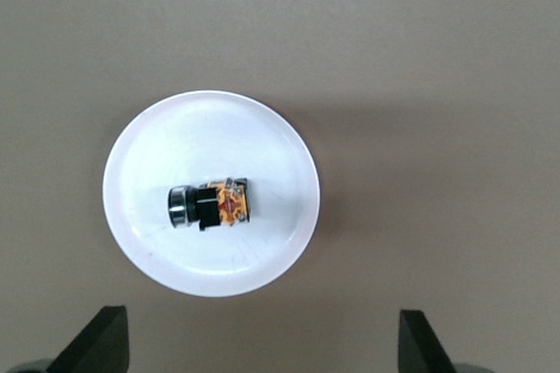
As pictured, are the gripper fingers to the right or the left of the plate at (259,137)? right
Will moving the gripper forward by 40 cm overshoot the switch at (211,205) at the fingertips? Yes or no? Yes
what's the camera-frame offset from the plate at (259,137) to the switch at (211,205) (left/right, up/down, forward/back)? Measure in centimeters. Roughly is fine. left 4, down 6, back 2
